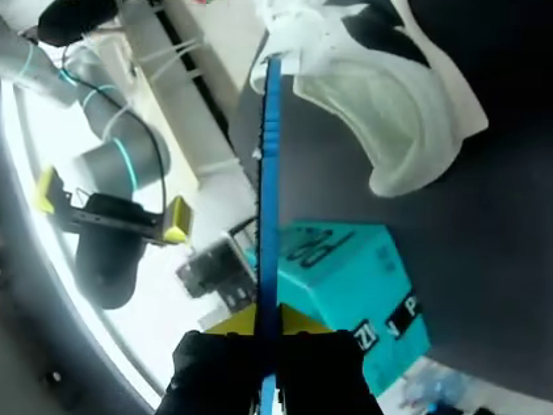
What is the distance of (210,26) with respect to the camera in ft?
7.183

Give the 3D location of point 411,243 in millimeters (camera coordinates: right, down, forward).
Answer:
(197, 53, 369)

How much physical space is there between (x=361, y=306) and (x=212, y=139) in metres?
3.035

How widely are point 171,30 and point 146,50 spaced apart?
0.469 m

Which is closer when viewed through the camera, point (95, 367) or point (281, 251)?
point (281, 251)

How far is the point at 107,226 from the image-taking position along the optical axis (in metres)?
0.223

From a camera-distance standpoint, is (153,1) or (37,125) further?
(153,1)

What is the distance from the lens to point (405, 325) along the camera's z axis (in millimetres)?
407

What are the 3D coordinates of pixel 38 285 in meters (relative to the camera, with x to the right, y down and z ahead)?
(-2.597, 0.885, 2.121)

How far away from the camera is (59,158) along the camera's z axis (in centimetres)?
256.1

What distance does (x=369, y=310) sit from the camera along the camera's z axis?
0.382m

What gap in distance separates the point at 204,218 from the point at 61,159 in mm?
1967

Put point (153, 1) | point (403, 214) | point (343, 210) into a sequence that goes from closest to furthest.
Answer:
point (403, 214) < point (343, 210) < point (153, 1)

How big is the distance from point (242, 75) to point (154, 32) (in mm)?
1958

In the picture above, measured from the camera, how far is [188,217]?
0.633ft

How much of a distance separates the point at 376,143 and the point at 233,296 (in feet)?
8.880

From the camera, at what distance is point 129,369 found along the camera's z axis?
2327 millimetres

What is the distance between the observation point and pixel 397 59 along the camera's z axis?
0.163m

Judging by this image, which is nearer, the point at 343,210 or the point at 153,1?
the point at 343,210

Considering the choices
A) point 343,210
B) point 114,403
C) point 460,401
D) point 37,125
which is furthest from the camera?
point 37,125

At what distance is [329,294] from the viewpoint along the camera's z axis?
359mm

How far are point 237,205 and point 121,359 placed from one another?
7.266 feet

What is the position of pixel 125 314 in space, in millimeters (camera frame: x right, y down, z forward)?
(-1712, 1235, 2665)
